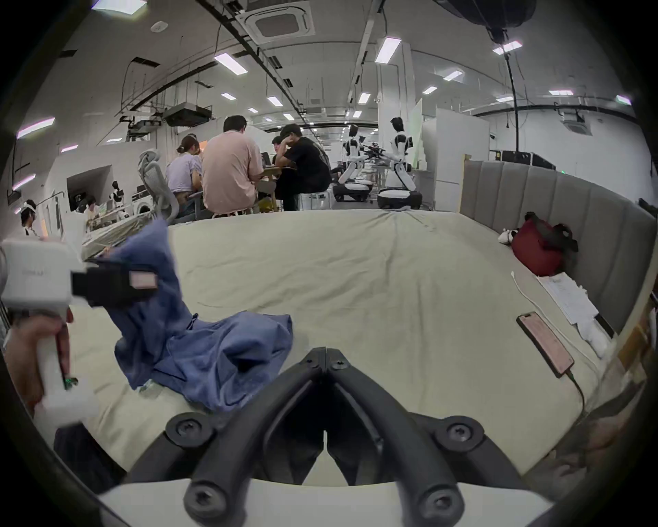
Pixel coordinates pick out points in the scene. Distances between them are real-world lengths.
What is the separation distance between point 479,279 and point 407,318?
10.02 inches

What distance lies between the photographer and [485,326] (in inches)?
10.59

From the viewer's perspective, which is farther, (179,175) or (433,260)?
(179,175)

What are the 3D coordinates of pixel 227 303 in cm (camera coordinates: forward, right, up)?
(36.2, -21.0, -8.0)

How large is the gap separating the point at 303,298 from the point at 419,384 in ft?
0.836

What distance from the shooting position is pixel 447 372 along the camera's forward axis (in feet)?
0.695

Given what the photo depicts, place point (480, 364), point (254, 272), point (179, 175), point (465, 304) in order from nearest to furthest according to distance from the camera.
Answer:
point (480, 364), point (465, 304), point (254, 272), point (179, 175)

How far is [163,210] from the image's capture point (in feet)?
3.920

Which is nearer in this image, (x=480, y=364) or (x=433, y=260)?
(x=480, y=364)

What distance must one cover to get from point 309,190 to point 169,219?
4.459 ft

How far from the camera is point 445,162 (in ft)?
7.634

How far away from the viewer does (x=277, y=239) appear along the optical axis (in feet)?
2.100

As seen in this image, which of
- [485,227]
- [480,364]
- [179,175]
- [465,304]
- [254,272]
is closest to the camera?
[480,364]

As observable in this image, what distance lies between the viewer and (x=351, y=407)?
0.213 ft

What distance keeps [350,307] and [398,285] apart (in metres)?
0.125

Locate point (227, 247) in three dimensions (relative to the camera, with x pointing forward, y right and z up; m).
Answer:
(0.619, -0.354, 0.059)

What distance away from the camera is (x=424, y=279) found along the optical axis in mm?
407

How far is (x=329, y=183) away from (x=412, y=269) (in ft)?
5.578

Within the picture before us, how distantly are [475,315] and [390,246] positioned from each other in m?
0.321

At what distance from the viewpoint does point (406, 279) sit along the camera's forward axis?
1.356 ft

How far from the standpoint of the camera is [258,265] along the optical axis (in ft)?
1.625

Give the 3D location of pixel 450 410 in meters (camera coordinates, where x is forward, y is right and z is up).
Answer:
(0.163, 0.149, -0.179)
